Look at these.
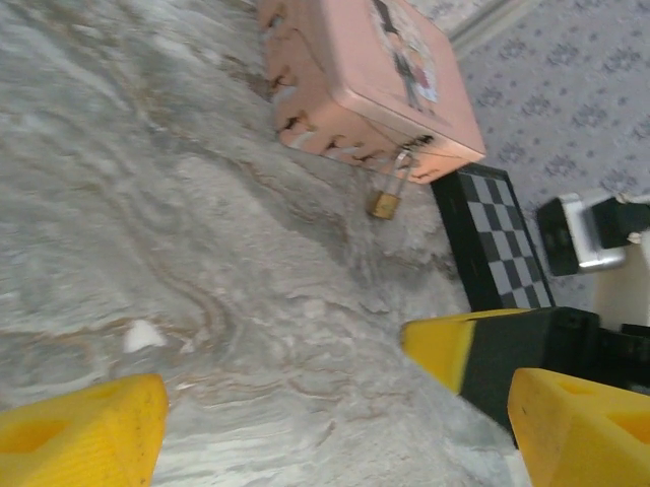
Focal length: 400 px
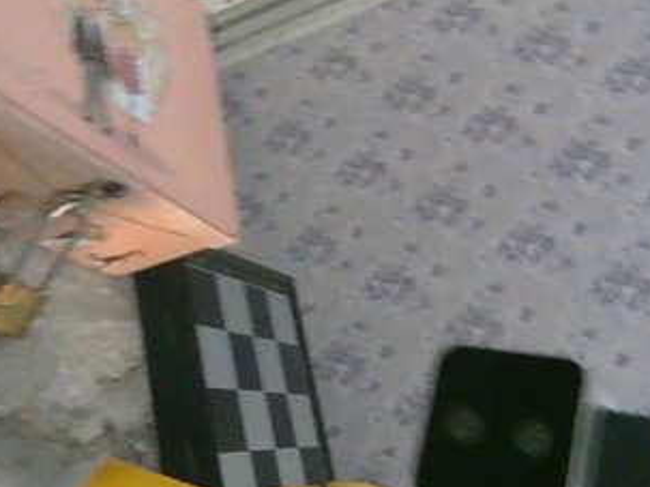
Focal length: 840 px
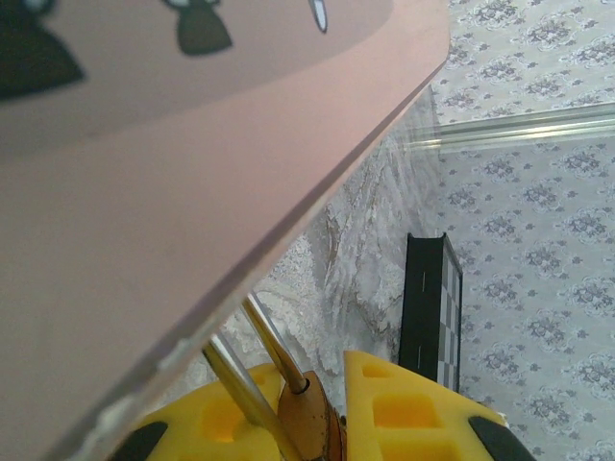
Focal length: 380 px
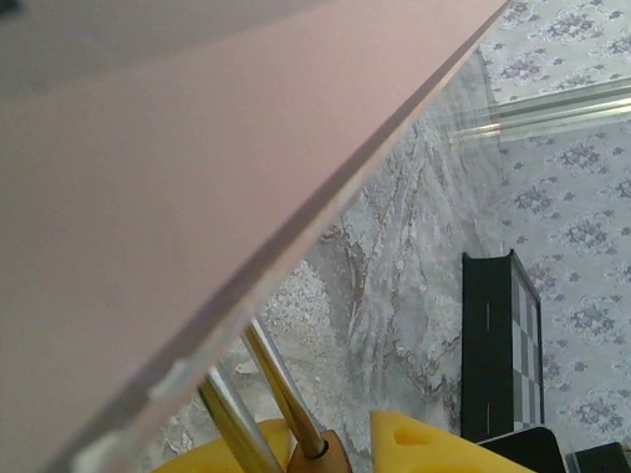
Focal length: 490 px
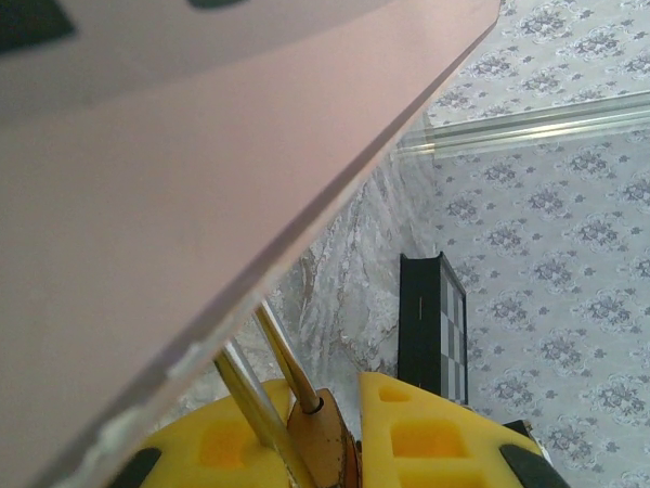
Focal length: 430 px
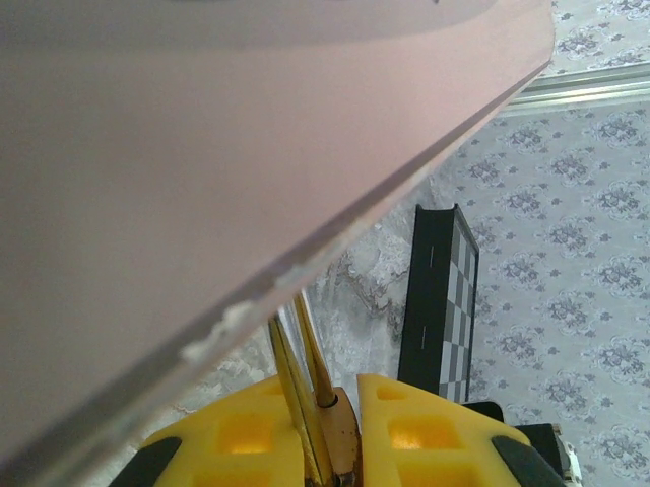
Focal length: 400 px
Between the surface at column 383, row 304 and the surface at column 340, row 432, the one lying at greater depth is the surface at column 383, row 304.
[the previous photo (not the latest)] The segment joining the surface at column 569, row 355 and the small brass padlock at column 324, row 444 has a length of 62cm.
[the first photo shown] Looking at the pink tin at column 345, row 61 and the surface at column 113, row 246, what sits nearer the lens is the surface at column 113, row 246.
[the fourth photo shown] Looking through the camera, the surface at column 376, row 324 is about 26cm away.
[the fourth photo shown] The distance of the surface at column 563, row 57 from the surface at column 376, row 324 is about 54cm.
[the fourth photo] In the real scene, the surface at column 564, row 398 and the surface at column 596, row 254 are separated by 19cm, point to point.
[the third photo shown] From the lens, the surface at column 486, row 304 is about 63cm away.
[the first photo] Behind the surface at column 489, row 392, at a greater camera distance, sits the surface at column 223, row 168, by 12cm.
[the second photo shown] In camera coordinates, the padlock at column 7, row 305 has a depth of 40cm.
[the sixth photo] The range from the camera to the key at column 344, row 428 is 8cm.
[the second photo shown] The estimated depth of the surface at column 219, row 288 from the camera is 57cm.
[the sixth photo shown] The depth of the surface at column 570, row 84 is 64cm.
